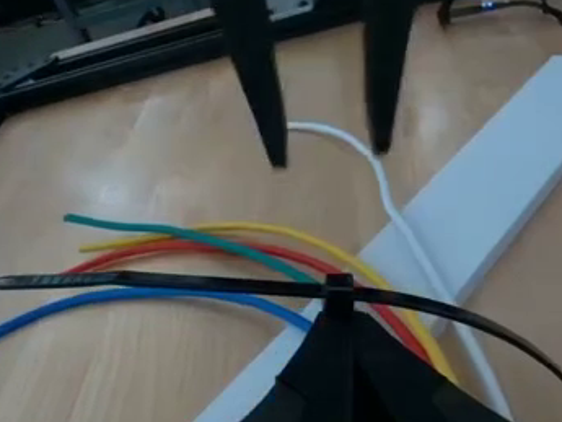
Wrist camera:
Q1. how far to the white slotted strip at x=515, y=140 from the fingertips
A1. 8.2 in

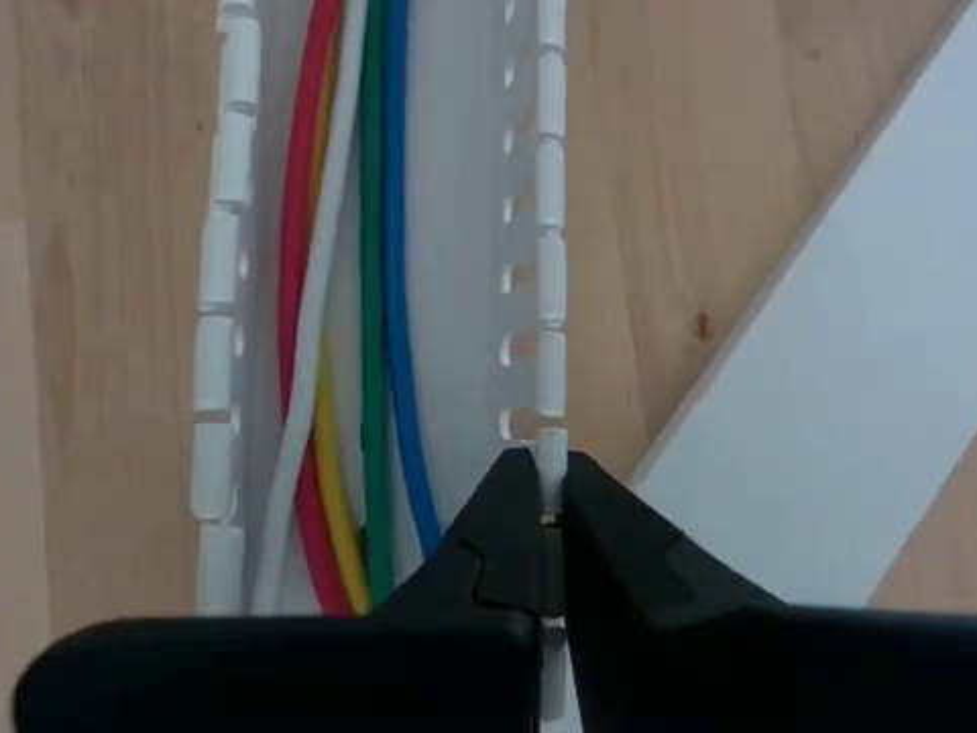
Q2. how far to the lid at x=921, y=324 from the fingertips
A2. 4.0 in

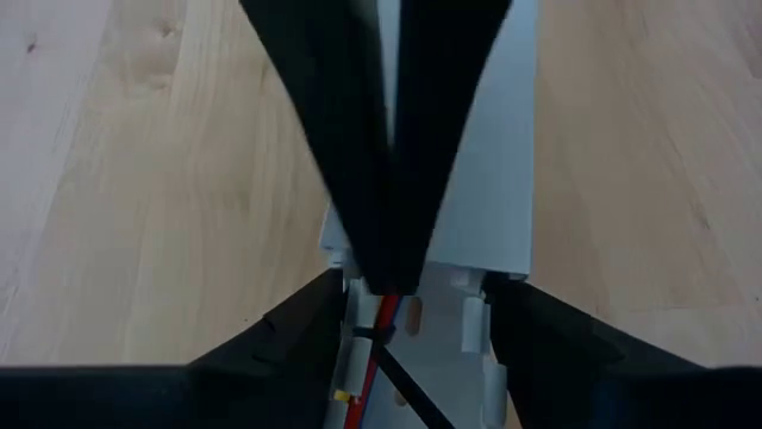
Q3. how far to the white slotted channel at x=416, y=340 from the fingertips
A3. 1.1 in

